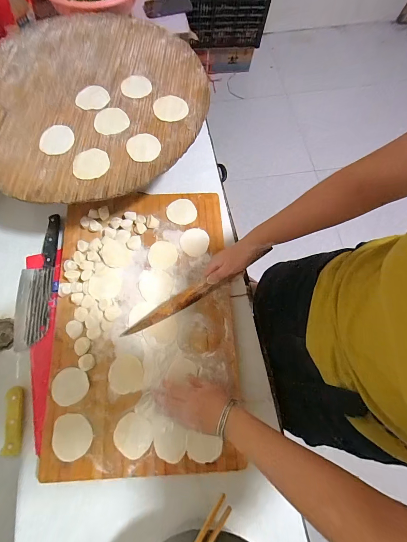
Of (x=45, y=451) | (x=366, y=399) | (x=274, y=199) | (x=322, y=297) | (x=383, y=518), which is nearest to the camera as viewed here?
(x=383, y=518)

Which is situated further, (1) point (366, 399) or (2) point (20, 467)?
(2) point (20, 467)

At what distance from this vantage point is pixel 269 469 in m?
0.385

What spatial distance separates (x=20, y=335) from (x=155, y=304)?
0.292 meters

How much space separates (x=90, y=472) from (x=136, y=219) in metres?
0.490

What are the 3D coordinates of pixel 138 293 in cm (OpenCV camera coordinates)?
(-14.5, 4.5, 58.3)

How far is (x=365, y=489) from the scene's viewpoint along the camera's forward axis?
0.330m

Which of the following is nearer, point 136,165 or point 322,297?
point 322,297

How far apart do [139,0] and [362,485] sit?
1.342 metres

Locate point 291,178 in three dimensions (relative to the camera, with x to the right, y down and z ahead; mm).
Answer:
(496, -536, 1528)

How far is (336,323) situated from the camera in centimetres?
41.8

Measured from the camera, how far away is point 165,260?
0.604m

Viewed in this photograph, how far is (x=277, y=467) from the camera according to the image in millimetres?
377

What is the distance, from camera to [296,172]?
153.6cm

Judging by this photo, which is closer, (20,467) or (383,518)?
(383,518)

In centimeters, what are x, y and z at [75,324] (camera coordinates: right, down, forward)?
(-26.5, 10.7, 54.4)

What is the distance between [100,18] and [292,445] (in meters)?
0.974

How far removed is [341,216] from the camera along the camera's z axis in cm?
44.2

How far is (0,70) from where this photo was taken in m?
0.530

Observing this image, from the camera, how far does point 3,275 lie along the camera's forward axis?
1.899ft

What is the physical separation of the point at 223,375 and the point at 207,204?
0.381 m

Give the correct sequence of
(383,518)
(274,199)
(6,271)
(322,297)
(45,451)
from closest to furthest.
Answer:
(383,518) → (322,297) → (45,451) → (6,271) → (274,199)

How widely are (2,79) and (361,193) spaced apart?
2.468ft
